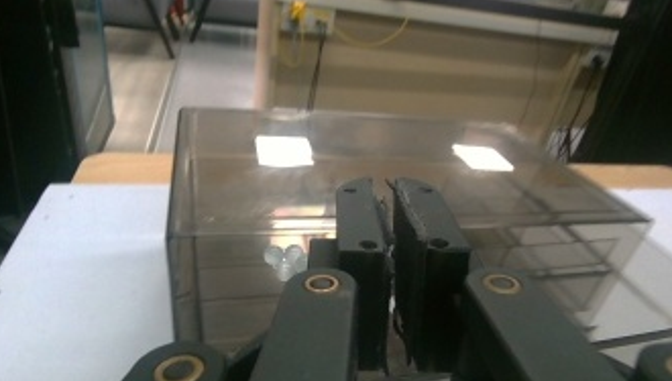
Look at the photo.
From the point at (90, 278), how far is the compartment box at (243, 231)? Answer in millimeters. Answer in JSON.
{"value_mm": 169}
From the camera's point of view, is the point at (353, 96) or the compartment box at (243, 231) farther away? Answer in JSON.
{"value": "point at (353, 96)"}
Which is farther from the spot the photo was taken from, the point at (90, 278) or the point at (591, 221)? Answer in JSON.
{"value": "point at (90, 278)"}
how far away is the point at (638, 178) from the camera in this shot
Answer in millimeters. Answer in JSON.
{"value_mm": 597}
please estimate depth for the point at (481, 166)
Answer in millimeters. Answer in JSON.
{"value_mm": 256}
